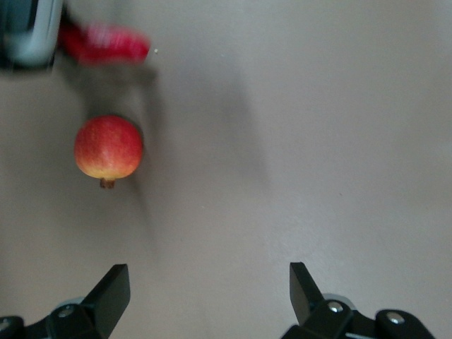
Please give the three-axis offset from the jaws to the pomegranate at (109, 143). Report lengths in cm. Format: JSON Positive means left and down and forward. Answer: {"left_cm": 11.9, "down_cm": -7.4, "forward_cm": 14.7}
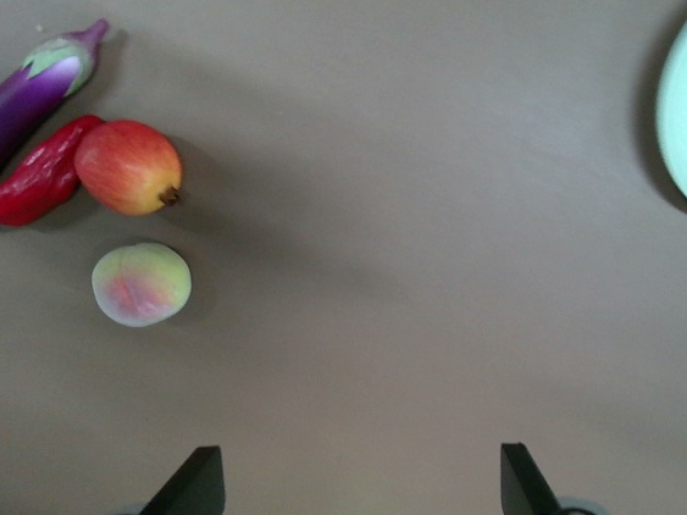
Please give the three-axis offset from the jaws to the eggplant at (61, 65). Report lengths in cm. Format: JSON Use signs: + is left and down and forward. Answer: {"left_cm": 26.4, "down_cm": -21.2, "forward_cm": 25.5}
